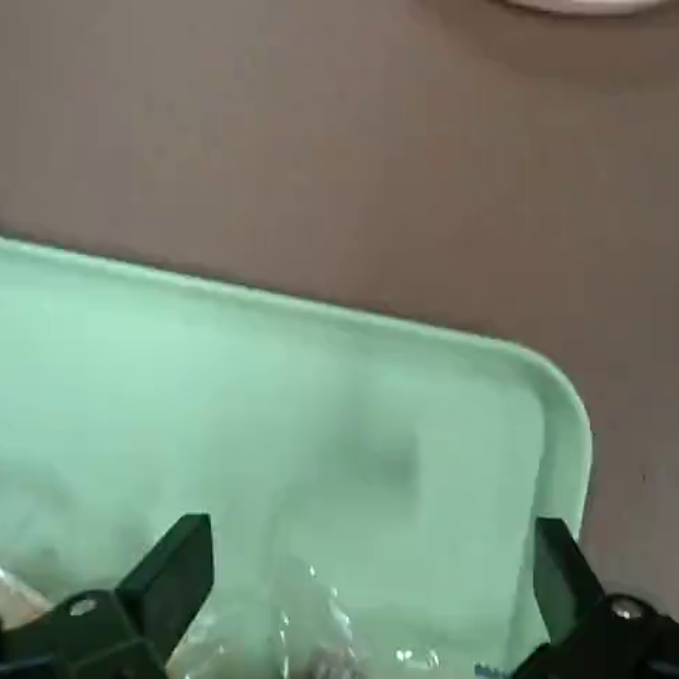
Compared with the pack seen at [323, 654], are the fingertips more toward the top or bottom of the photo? The fingertips are nearer the top of the photo than the pack seen at [323, 654].
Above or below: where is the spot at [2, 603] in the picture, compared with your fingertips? In the picture, the spot at [2, 603] is below the fingertips.
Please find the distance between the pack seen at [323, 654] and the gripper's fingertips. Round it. Estimated at 6 cm.
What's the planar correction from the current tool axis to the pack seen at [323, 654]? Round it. Move the gripper 2 cm left and 5 cm down.
